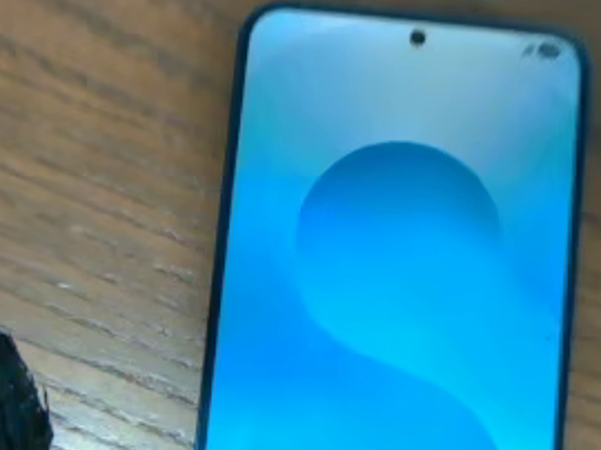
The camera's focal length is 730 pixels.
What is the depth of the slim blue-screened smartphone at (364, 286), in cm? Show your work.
Physical size ≈ 7.3 cm
Edge pixels: (217, 274), (570, 303)
Apparent size = √((570 − 217)² + (303 − 274)²) = 354 px
Distance = focal length × physical size / apparent size = 730 × 7.3 / 354 = 15.1 cm
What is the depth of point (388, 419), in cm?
14.5
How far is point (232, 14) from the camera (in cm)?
16.2
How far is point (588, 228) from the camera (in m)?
0.165
